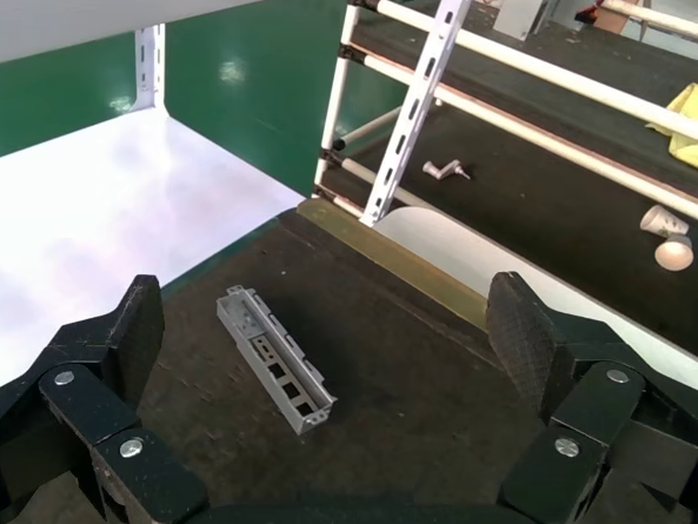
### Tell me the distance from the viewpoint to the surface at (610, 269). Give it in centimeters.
Its depth is about 128.8 centimeters.

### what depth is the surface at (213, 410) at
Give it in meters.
It's roughly 0.364 meters from the lens.

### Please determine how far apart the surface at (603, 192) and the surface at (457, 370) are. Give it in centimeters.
The distance is about 130.8 centimeters.

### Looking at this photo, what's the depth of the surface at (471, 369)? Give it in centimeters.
Maybe 44.6 centimeters.

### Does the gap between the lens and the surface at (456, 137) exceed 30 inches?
Yes.

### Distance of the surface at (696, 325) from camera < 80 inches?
Yes.

